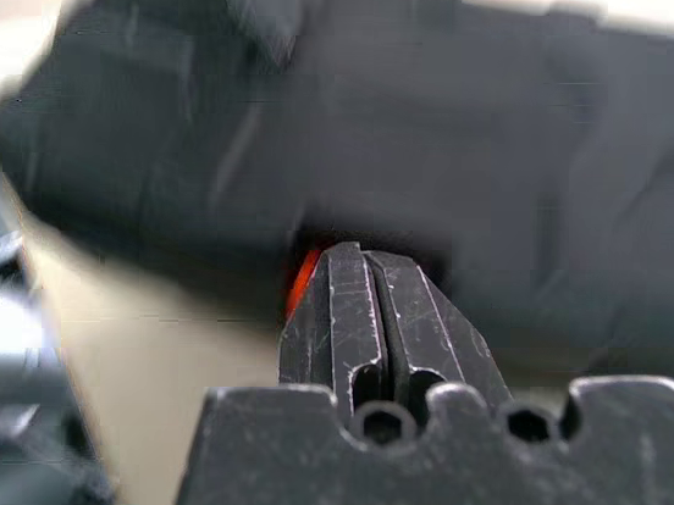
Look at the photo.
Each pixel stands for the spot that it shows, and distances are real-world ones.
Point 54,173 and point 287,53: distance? about 6.4 cm
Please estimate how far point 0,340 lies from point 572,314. about 39.1 cm
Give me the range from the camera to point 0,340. about 34.9 cm
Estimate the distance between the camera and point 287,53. about 12.5 cm
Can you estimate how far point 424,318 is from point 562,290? about 4.5 cm
